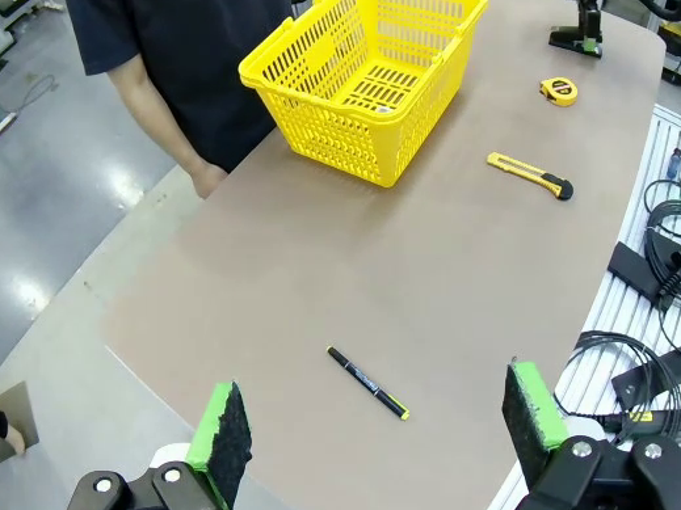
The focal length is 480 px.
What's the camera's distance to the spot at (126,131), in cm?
Its depth is about 227.6 cm.
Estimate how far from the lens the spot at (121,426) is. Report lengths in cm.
About 145.4 cm.
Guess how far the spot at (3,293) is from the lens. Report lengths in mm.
It's about 1848 mm away.
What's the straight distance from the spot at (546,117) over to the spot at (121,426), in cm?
156.4 cm or so.
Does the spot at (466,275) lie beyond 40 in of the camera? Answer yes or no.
no
